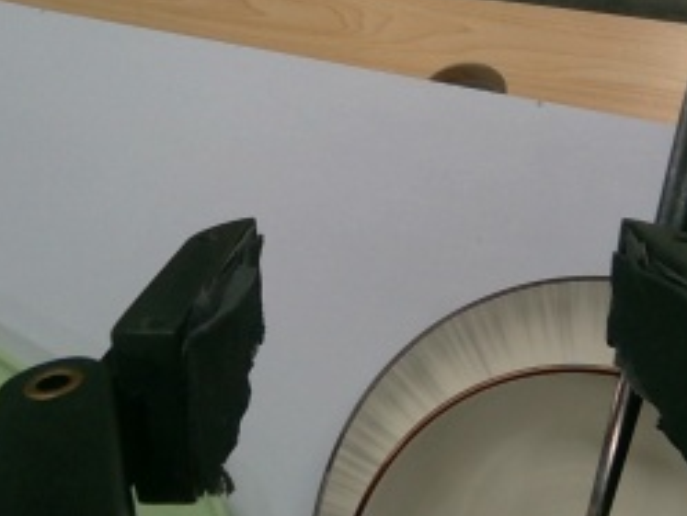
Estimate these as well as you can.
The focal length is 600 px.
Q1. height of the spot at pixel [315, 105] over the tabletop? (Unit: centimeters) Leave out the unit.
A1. 0.0

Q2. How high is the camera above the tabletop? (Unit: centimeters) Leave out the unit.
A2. 23.4

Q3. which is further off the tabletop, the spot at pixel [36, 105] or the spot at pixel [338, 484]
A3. spot at pixel [338, 484]

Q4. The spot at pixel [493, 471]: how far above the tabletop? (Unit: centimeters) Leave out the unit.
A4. 4.4

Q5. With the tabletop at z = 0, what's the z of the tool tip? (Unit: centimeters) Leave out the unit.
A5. 13.7

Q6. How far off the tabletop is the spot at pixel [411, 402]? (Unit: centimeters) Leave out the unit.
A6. 2.2

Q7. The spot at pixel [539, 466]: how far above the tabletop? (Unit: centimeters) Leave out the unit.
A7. 4.0

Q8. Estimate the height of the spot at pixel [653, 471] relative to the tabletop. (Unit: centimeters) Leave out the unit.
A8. 2.9

